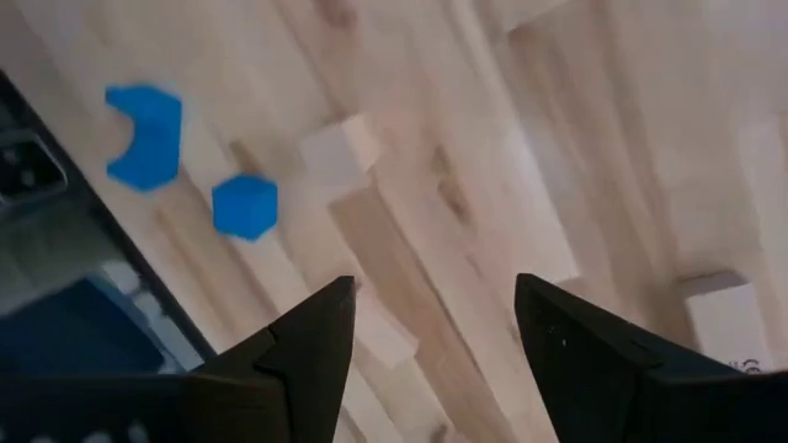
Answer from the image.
<question>How wide does the blue cube measure?</question>
<answer>The true width of the blue cube is 4.0 centimetres.</answer>
<question>Who is nearer to the camera, the plain wood block or the blue cube?</question>
<answer>Checking the plain wood block against the blue cube, the one with less depth is the plain wood block.</answer>
<question>How far back from the lens is the blue arch?</question>
<answer>Seen from the camera, the blue arch lies at a depth of 26.5 centimetres.</answer>
